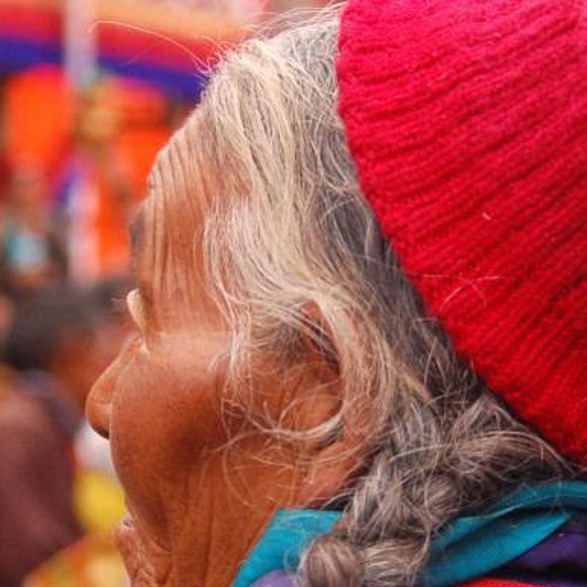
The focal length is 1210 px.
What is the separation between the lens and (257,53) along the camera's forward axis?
106 centimetres

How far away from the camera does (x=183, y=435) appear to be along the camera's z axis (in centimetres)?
97

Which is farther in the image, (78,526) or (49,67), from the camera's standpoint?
(49,67)

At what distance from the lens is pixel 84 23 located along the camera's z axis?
34.7 feet

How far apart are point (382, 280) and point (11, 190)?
11.4m

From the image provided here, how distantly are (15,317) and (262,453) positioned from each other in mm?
3928

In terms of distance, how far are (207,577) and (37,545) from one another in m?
2.73

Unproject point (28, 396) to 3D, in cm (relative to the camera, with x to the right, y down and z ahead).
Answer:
(-90, 35, 408)

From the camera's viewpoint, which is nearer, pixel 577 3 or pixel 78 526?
pixel 577 3

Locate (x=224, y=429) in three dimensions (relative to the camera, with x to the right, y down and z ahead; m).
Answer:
(-0.06, 0.11, 0.97)

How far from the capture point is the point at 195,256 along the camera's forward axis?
3.27ft

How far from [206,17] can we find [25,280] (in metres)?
3.79

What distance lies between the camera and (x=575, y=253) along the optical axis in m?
0.87

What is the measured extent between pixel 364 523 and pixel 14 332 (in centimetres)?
391

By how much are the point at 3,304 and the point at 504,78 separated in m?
8.04

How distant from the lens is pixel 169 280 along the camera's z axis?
1.01 meters

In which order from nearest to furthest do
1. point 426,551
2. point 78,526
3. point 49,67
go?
point 426,551 < point 78,526 < point 49,67

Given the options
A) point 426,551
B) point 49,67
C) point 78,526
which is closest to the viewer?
point 426,551

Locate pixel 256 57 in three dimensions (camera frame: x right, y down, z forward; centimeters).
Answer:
(-3, -20, 105)

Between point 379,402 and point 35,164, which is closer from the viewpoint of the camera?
point 379,402

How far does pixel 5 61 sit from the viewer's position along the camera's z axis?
1048 cm

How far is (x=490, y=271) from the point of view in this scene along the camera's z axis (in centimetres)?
88

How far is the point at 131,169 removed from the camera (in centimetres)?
1039
